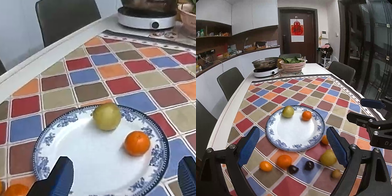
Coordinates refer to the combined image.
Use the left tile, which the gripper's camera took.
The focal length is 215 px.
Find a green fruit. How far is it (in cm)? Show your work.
Pixel: (106, 116)
Endpoints: (103, 104), (112, 130)
Size in pixels = √((112 - 103)² + (130 - 104)²) = 28 px
Physical size ≈ 4.8 cm
Distance = focal length · physical size / size in pixels = 215 · 4.8 / 28 = 36.9 cm
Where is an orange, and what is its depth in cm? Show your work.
Pixel: (137, 143)
Endpoints: (127, 154), (146, 133)
Size in pixels = √((146 - 127)² + (154 - 133)²) = 28 px
Physical size ≈ 4.2 cm
Distance = focal length · physical size / size in pixels = 215 · 4.2 / 28 = 32.2 cm
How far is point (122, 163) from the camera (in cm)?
32.7
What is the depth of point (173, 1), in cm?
76.4
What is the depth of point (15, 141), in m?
0.360
